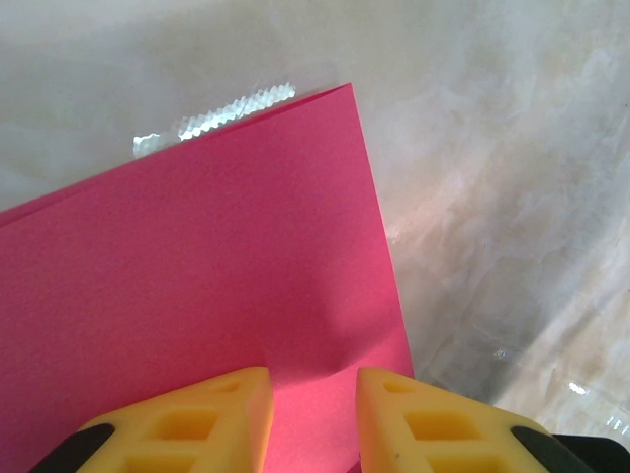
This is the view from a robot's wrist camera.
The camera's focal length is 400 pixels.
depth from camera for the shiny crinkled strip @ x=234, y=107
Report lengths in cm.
Roughly 7.3 cm.
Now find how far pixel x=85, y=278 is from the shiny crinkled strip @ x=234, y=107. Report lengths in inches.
Roughly 1.6 in.
